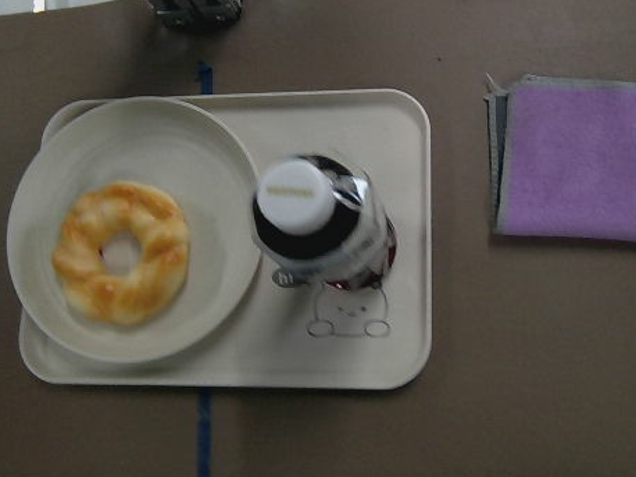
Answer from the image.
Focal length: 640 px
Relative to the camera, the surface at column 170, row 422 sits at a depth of 48.1 centimeters.
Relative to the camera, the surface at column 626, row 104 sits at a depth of 44.2 centimeters.
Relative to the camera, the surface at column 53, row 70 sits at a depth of 54.9 centimeters.
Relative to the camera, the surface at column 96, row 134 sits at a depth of 50.8 centimeters.
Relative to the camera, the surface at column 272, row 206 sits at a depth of 32.3 centimeters.
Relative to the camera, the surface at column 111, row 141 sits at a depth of 51.1 centimeters.
